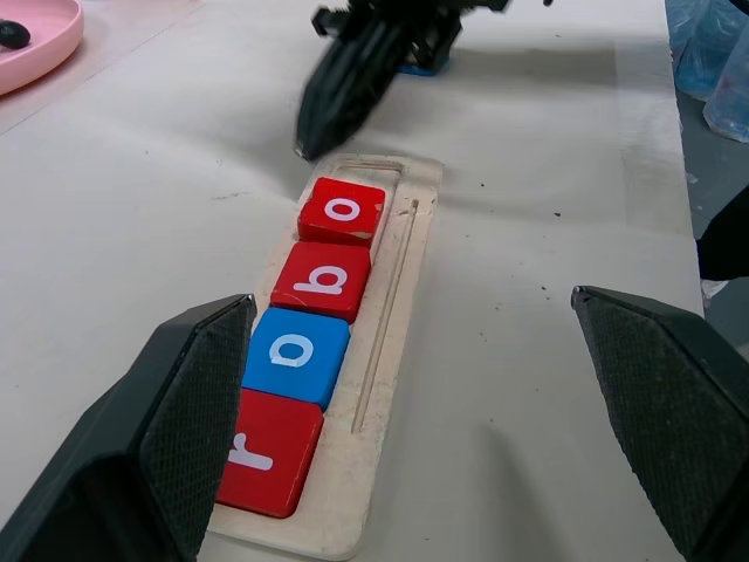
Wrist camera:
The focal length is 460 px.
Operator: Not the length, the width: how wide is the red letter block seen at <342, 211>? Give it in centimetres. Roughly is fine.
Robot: 3
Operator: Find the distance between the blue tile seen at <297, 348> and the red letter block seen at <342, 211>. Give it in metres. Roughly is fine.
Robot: 0.06
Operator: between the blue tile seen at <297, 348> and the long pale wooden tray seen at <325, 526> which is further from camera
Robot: blue tile
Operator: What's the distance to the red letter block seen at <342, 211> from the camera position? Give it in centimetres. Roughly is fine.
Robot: 18
